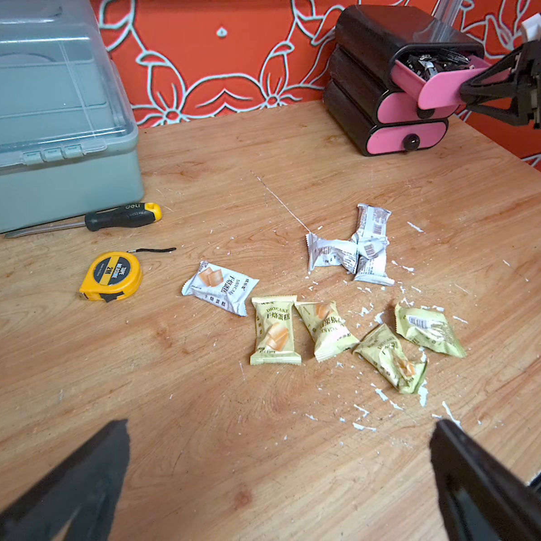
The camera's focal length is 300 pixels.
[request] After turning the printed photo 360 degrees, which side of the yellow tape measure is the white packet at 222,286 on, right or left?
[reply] right
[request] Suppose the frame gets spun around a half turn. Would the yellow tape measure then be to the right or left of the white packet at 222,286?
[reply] right
